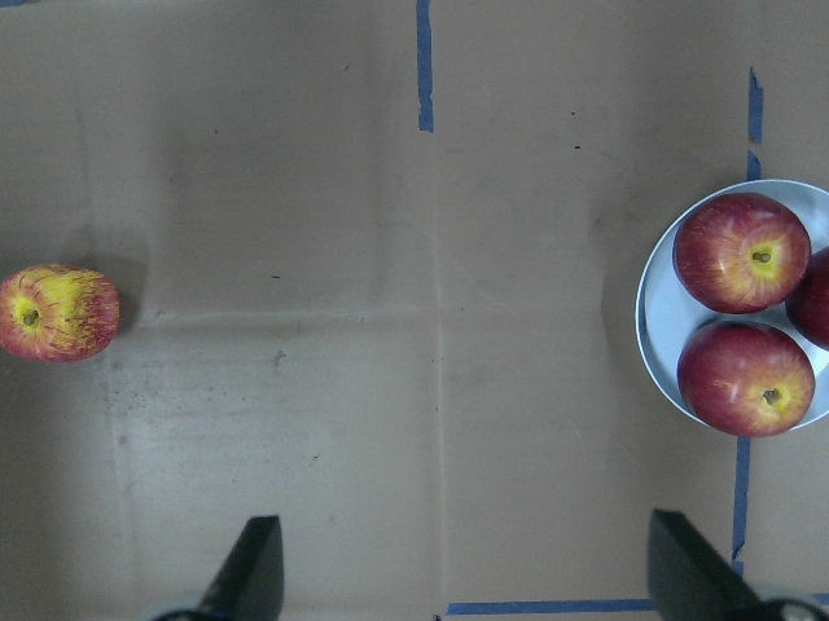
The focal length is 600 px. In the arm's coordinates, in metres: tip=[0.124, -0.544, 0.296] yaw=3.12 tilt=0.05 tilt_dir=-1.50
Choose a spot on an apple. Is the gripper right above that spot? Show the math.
Apple: at (58, 309)
Spot straight below the gripper: (438, 368)
Error right in the image ~ -0.246 m
Error up in the image ~ 0.053 m
Image right, in the arm's axes = (cos(yaw), sin(yaw)) = (cos(3.12), sin(3.12)) = (-1.000, 0.022)
Image up, in the arm's axes = (-sin(yaw), cos(yaw)) = (-0.022, -1.000)
Move = error right * image right + error up * image up = -0.246 * (-1.000, 0.022) + 0.053 * (-0.022, -1.000) = (0.245, -0.058) m
Target = tip + move = (0.124, -0.544) + (0.245, -0.058) = (0.369, -0.602) m
Length of the move = sqrt(0.245**2 + (-0.058)**2) = 0.252 m
Lined up (within 0.02 m)? 0.252 >= 0.02, so no
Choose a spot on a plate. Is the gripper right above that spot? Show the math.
Plate: at (669, 316)
Spot straight below the gripper: (438, 368)
Error right in the image ~ 0.168 m
Error up in the image ~ 0.037 m
Image right, in the arm's axes = (cos(yaw), sin(yaw)) = (cos(3.12), sin(3.12)) = (-1.000, 0.022)
Image up, in the arm's axes = (-sin(yaw), cos(yaw)) = (-0.022, -1.000)
Move = error right * image right + error up * image up = 0.168 * (-1.000, 0.022) + 0.037 * (-0.022, -1.000) = (-0.169, -0.033) m
Target = tip + move = (0.124, -0.544) + (-0.169, -0.033) = (-0.045, -0.577) m
Length of the move = sqrt((-0.169)**2 + (-0.033)**2) = 0.172 m
Lined up (within 0.02 m)? 0.172 >= 0.02, so no
